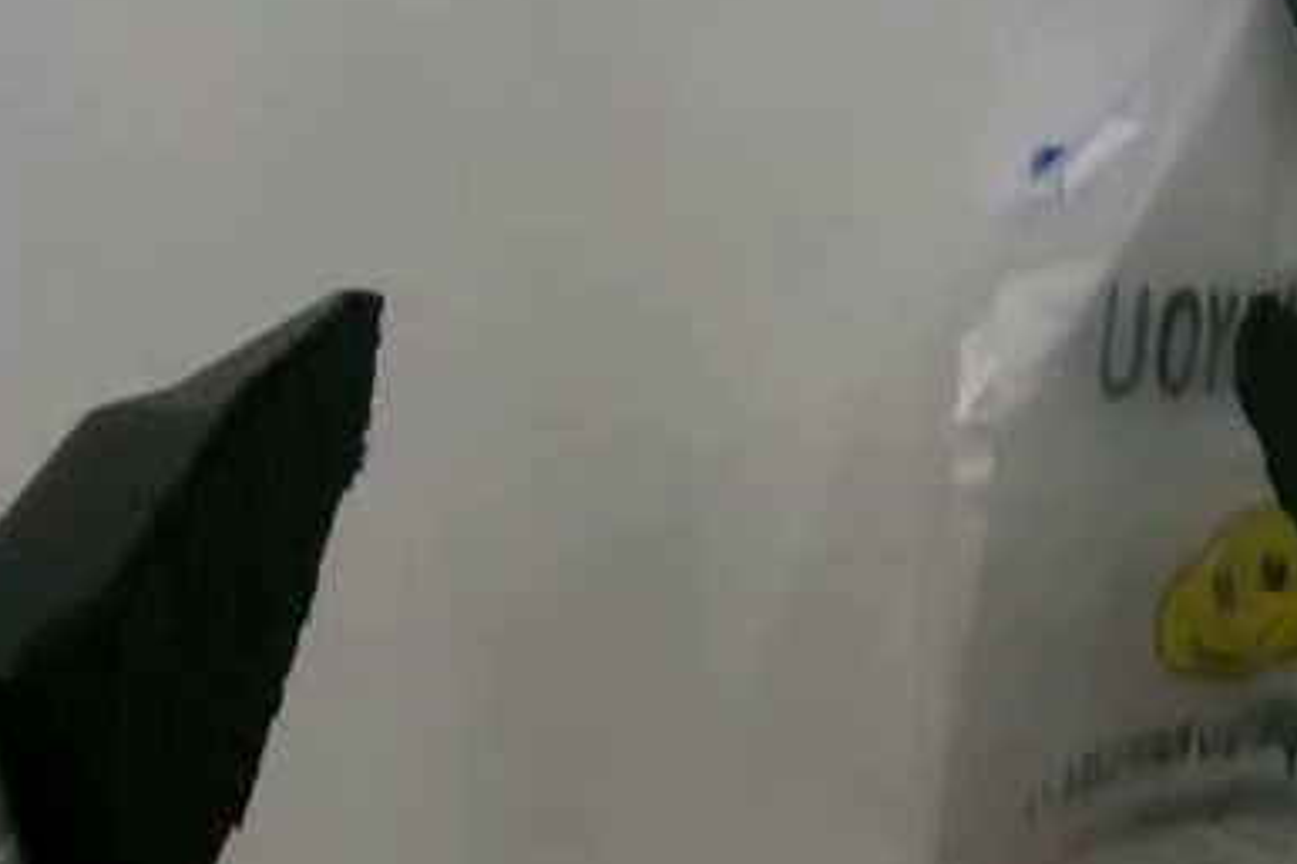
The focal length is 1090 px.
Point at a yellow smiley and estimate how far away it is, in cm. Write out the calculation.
Position in the image: (1244, 606)
Opposite edges: (1210, 541), (1261, 669)
Apparent span = sqrt((1261 - 1210)^2 + (669 - 541)^2) = 138 px
True span ≈ 5.4 cm
Depth = focal length * true span / apparent span = 1090 * 5.4 / 138 = 42.7 cm
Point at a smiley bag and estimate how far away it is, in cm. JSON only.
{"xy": [1184, 828], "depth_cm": 46.8}
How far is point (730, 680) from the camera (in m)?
0.449
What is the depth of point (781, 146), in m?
0.421
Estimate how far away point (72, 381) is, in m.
0.408
